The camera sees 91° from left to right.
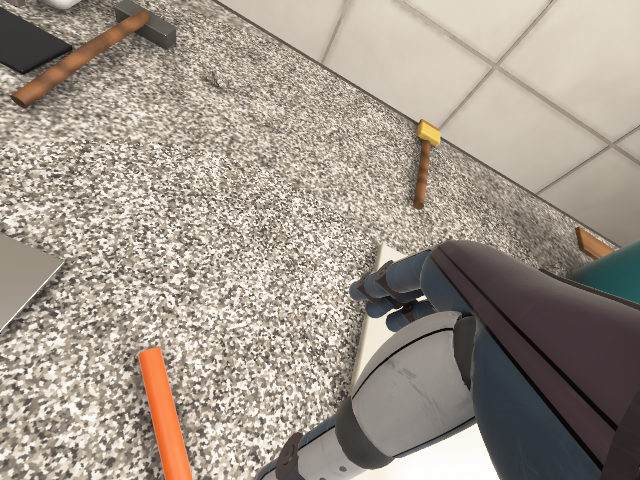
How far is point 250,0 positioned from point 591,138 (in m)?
1.493

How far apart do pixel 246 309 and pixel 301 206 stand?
18.8 cm

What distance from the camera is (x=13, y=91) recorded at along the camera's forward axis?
402mm

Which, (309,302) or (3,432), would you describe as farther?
(309,302)

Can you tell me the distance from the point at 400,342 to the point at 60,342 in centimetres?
34.9

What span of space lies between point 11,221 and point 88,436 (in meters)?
0.232

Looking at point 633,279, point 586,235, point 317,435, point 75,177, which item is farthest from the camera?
point 586,235

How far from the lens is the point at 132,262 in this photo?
0.356 metres

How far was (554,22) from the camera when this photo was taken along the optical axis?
1.061m

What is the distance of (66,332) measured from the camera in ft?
0.989

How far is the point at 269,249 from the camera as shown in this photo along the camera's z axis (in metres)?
0.435

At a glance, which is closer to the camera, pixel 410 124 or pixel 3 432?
pixel 3 432

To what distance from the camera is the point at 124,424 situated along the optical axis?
0.285 m

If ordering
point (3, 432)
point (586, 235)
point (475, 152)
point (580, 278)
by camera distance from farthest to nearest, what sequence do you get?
point (475, 152), point (586, 235), point (580, 278), point (3, 432)

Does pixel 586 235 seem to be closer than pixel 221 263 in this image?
No

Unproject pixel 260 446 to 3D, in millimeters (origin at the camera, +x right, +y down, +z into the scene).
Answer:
(-60, 207, 317)

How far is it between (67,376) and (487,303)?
35.9 centimetres

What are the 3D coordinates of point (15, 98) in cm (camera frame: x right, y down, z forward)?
(-36.9, -17.2, 38.4)

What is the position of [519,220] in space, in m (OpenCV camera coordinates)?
(0.466, -0.046, 0.739)

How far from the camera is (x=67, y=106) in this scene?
421mm

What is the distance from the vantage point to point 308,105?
2.087ft

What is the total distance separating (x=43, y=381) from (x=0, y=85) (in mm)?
377

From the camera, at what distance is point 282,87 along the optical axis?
0.632 metres
